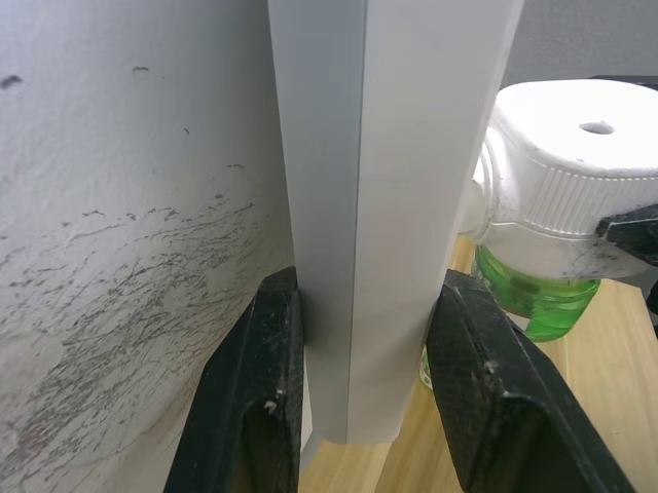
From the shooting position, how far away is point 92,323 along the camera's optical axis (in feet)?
0.25

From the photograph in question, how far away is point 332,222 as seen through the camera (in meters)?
0.07

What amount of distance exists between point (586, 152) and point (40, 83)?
104mm

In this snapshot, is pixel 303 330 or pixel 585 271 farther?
pixel 585 271

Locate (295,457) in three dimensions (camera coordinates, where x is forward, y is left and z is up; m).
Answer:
(0.069, 0.006, -0.036)

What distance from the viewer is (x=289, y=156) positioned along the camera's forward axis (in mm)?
63

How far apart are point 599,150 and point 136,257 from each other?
0.10 m

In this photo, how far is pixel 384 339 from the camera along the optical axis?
0.08 meters

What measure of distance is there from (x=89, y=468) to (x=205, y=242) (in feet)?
0.18

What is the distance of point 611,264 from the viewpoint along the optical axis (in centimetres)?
11.2

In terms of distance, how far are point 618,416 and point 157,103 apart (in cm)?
43.5

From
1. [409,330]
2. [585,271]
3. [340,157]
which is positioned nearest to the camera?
[340,157]

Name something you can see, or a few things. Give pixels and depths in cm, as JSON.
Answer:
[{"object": "green liquid bottle", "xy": [536, 297], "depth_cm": 14.0}]

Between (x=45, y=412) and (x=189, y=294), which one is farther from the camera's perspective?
(x=189, y=294)

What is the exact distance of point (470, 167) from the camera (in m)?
0.06

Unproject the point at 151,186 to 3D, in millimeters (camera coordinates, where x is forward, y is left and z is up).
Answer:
(75, 33, 11)

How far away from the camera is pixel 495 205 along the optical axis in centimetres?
10.6

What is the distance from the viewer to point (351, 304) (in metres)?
0.08
